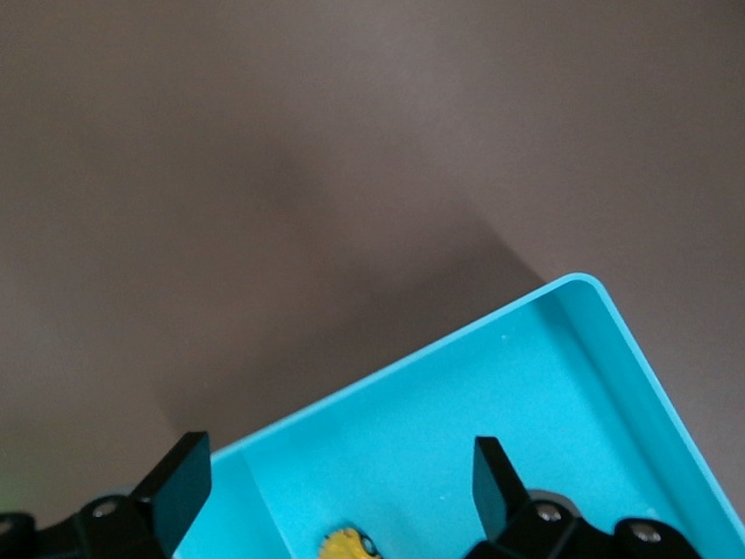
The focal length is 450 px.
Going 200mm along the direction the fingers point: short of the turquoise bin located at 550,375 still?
Nope.
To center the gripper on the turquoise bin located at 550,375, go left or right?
Right.
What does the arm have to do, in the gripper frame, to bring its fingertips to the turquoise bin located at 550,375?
143mm to the right / 31mm down / 169mm forward.
